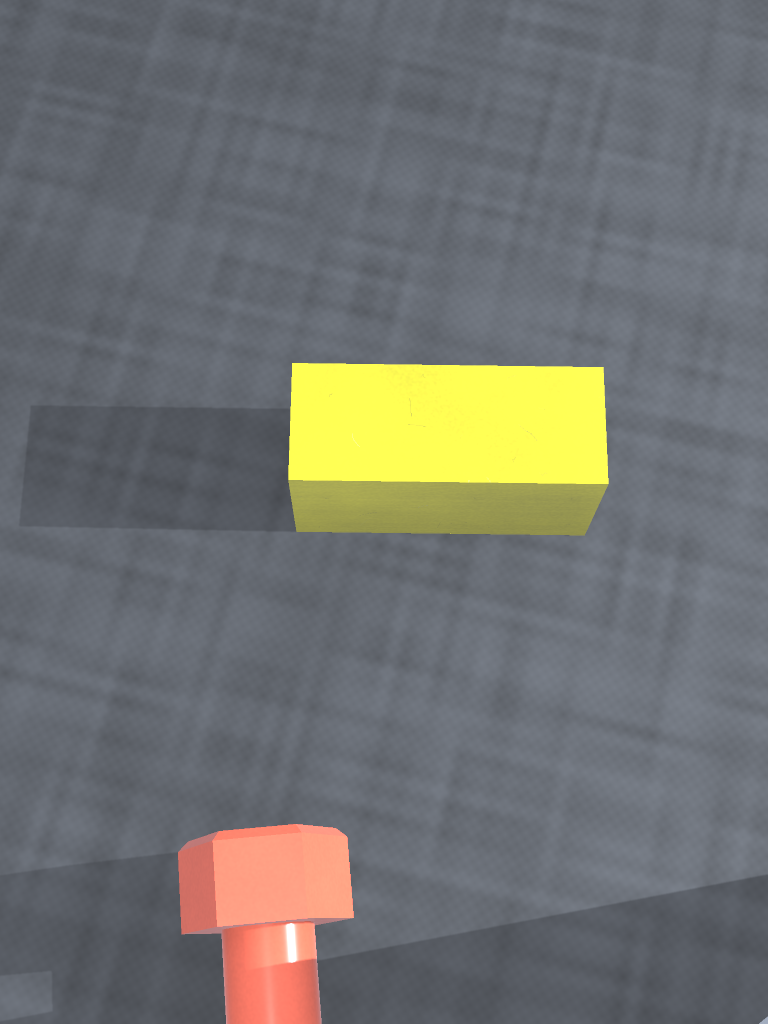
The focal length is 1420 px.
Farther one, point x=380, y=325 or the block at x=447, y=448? Point x=380, y=325 is further away.
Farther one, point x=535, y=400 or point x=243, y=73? Point x=243, y=73 is further away.
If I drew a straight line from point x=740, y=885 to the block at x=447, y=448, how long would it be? Estimated: 11.7 centimetres.
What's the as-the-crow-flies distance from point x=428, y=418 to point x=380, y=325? It's about 5.5 centimetres.
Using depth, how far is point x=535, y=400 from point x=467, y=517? That's roughly 3.4 centimetres.
